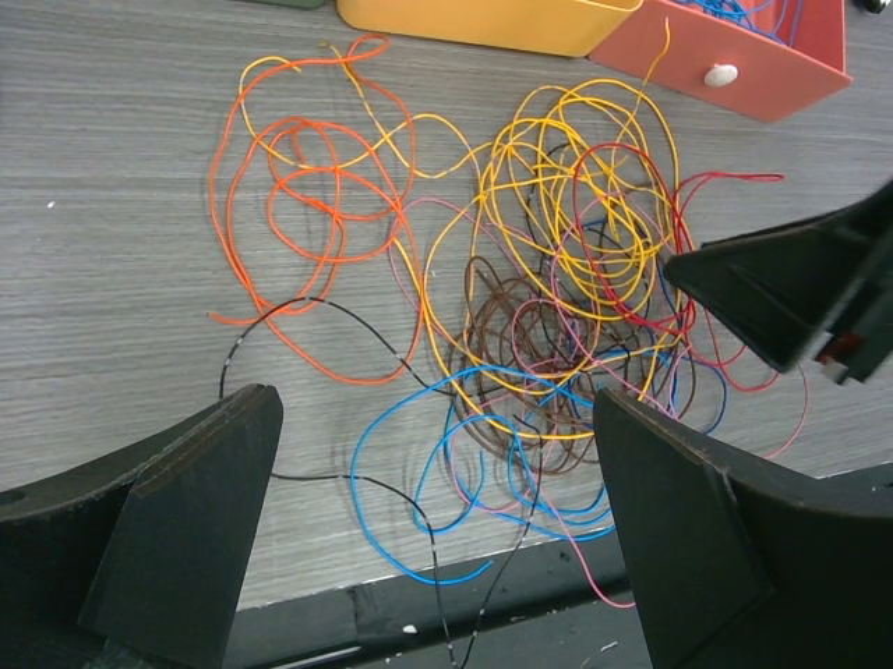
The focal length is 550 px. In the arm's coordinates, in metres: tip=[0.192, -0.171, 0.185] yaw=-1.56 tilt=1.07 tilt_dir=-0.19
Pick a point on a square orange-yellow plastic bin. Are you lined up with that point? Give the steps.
Square orange-yellow plastic bin: pixel (544, 27)
Spot straight below the gripper: (333, 414)
Gap right in the picture ≈ 0.116 m
Gap up in the picture ≈ 0.242 m
Picture right, in the arm's axes = (cos(yaw), sin(yaw)) = (cos(-1.56), sin(-1.56)) = (0.011, -1.000)
Picture up, in the arm's axes = (-sin(yaw), cos(yaw)) = (1.000, 0.011)
Move = gap right · picture right + gap up · picture up = 0.116 · (0.011, -1.000) + 0.242 · (1.000, 0.011) = (0.243, -0.113) m
Goal = tip + move = (0.192, -0.171) + (0.243, -0.113) = (0.435, -0.284) m
Length of the move = √(0.243² + (-0.113)²) = 0.268 m
Lined up (within 0.02 m)? 0.268 ≥ 0.02, so no
